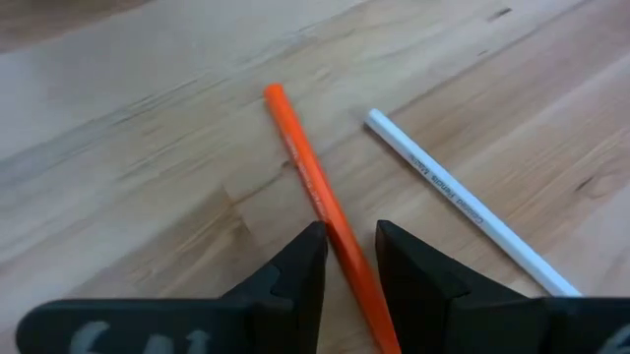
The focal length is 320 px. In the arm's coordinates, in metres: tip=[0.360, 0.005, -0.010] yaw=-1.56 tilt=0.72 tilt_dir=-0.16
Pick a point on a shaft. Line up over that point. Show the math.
Shaft: pixel (340, 236)
Spot straight below the gripper: (347, 235)
Error right in the image ~ -0.003 m
Error up in the image ~ 0.000 m
Image right, in the arm's axes = (cos(yaw), sin(yaw)) = (cos(-1.56), sin(-1.56)) = (0.011, -1.000)
Image up, in the arm's axes = (-sin(yaw), cos(yaw)) = (1.000, 0.011)
Move = error right * image right + error up * image up = -0.003 * (0.011, -1.000) + 0.000 * (1.000, 0.011) = (0.000, 0.003) m
Goal = tip + move = (0.360, 0.005) + (0.000, 0.003) = (0.360, 0.008) m
Distance to move = sqrt(0.000**2 + 0.003**2) = 0.003 m
Lined up before moving (within 0.02 m)? 0.003 < 0.02, so yes
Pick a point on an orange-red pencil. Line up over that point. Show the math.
Orange-red pencil: pixel (307, 166)
Spot straight below the gripper: (347, 235)
Error right in the image ~ -0.014 m
Error up in the image ~ 0.025 m
Image right, in the arm's axes = (cos(yaw), sin(yaw)) = (cos(-1.56), sin(-1.56)) = (0.011, -1.000)
Image up, in the arm's axes = (-sin(yaw), cos(yaw)) = (1.000, 0.011)
Move = error right * image right + error up * image up = -0.014 * (0.011, -1.000) + 0.025 * (1.000, 0.011) = (0.025, 0.014) m
Goal = tip + move = (0.360, 0.005) + (0.025, 0.014) = (0.385, 0.019) m
Distance to move = sqrt(0.025**2 + 0.014**2) = 0.029 m
Lined up before moving (within 0.02 m)? 0.029 >= 0.02, so no
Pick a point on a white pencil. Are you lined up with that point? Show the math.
White pencil: pixel (462, 202)
Spot straight below the gripper: (347, 235)
Error right in the image ~ 0.044 m
Error up in the image ~ 0.014 m
Image right, in the arm's axes = (cos(yaw), sin(yaw)) = (cos(-1.56), sin(-1.56)) = (0.011, -1.000)
Image up, in the arm's axes = (-sin(yaw), cos(yaw)) = (1.000, 0.011)
Move = error right * image right + error up * image up = 0.044 * (0.011, -1.000) + 0.014 * (1.000, 0.011) = (0.014, -0.044) m
Goal = tip + move = (0.360, 0.005) + (0.014, -0.044) = (0.374, -0.039) m
Distance to move = sqrt(0.014**2 + (-0.044)**2) = 0.046 m
Lined up (within 0.02 m)? 0.046 >= 0.02, so no
